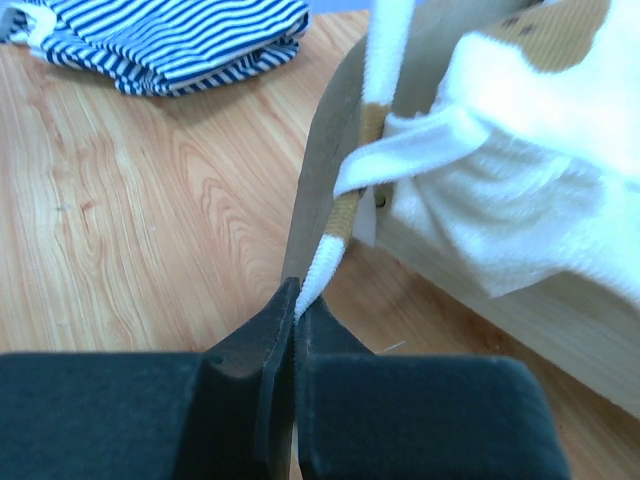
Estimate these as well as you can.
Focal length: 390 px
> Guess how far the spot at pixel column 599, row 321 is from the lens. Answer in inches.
It's about 5.2 in away.
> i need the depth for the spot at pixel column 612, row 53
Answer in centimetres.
About 9.4 cm.
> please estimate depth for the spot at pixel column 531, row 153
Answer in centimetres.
9.3 cm, roughly.
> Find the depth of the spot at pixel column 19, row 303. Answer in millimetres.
Depth: 205 mm.
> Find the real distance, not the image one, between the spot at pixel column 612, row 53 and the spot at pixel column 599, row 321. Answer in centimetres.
The distance is about 8.7 cm.
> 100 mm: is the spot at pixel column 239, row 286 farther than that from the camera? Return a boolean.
True
